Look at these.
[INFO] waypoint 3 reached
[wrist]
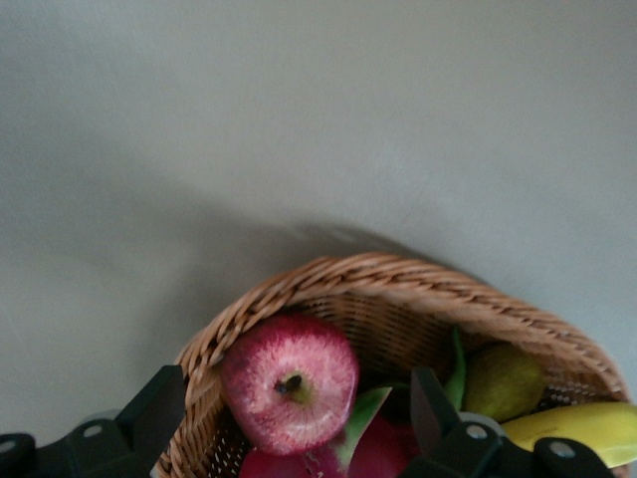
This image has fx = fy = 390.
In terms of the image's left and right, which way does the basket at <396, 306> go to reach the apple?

left

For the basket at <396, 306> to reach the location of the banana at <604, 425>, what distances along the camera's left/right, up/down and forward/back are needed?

right: 122 millimeters, then down: 68 millimeters, then back: 44 millimeters

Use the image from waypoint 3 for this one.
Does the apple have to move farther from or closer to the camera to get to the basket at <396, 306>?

farther

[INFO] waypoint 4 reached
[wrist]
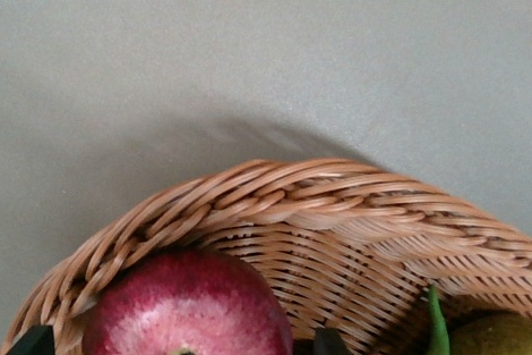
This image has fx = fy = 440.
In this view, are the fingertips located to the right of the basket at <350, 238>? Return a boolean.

false

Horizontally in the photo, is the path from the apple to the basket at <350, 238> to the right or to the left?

right

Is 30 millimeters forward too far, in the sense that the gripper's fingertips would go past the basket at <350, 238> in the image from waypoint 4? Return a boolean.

false

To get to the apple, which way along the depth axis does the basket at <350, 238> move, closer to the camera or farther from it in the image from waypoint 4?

closer

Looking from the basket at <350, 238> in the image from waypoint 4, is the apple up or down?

down

